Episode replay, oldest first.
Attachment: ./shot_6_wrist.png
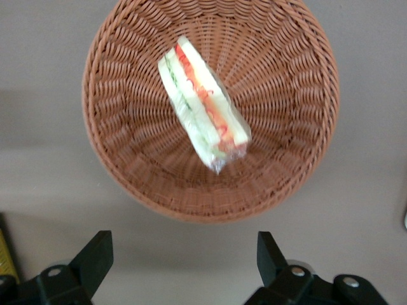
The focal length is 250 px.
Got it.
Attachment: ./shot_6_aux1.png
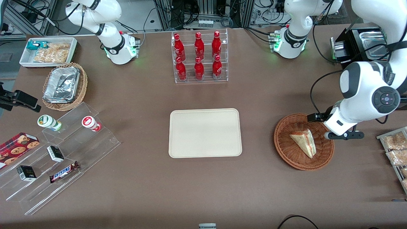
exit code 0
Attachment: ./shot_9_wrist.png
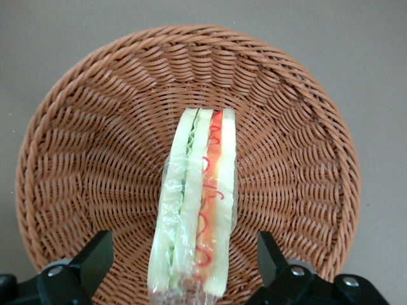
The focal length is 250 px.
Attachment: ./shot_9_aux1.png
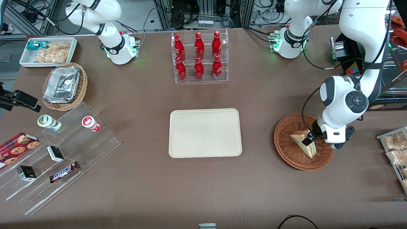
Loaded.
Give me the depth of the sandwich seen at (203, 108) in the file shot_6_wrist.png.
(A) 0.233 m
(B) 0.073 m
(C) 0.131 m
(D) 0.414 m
A
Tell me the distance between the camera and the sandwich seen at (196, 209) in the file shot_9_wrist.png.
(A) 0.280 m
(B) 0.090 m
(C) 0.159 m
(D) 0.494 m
C
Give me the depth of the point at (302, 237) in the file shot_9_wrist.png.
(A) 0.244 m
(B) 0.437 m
A
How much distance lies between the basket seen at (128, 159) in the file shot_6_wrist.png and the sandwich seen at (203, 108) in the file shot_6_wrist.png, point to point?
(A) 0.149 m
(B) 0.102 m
A
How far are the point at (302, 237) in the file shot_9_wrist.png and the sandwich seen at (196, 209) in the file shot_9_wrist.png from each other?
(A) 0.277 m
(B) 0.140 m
B
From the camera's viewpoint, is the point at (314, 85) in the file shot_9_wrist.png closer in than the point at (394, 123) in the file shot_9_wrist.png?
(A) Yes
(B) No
A
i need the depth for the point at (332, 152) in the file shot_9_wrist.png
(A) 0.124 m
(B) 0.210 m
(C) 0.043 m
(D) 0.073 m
B
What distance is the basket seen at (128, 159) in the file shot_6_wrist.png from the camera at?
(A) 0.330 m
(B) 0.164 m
A
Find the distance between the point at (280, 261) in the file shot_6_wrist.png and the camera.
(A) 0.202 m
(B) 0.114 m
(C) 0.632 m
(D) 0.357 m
B
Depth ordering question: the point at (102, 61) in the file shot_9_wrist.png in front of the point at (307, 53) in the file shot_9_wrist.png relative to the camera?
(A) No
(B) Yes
B
